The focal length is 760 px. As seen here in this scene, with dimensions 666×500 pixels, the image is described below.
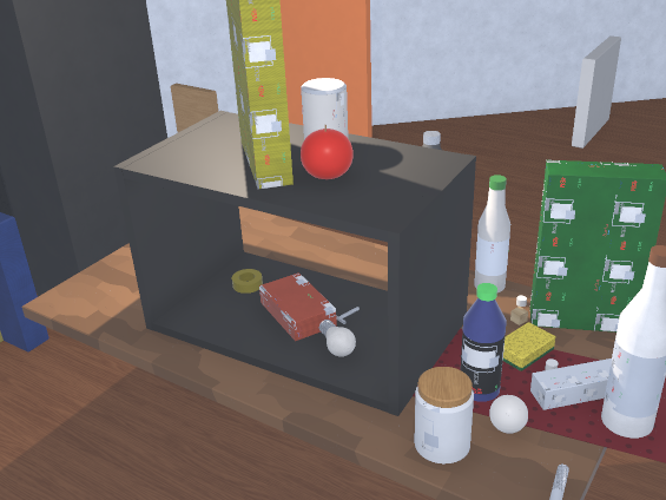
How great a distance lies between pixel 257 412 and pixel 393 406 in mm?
219

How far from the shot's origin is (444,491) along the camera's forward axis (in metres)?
1.062

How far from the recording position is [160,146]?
1.324m

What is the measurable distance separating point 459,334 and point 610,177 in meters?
0.376

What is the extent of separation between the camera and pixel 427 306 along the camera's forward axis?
1.195 meters

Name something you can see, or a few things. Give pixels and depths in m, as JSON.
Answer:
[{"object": "jar", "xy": [443, 414], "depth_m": 1.048}, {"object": "box", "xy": [296, 306], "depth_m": 1.366}, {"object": "bulb", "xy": [337, 339], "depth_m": 1.272}]

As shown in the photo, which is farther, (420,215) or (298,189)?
(298,189)

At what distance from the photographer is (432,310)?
122.0 cm

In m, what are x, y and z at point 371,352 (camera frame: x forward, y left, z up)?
(1.307, -0.067, -0.175)

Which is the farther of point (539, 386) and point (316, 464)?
point (316, 464)

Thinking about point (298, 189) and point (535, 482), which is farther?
point (298, 189)

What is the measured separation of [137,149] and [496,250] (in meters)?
1.302

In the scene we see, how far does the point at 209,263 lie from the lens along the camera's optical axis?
152.1 centimetres

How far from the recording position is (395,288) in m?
1.075

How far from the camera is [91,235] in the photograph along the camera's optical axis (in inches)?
88.57

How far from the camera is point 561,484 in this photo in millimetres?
1033

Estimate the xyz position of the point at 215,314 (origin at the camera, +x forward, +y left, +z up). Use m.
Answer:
(1.424, 0.219, -0.120)

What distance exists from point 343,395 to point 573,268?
451 mm
